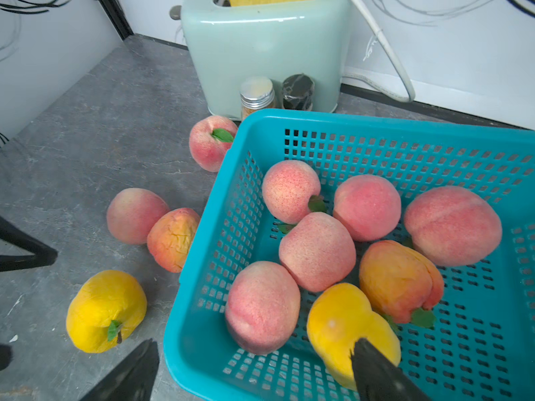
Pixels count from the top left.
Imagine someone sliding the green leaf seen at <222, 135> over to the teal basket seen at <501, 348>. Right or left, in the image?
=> Right
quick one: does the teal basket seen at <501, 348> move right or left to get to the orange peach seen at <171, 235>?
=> Left
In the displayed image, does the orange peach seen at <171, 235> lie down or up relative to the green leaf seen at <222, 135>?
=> Down
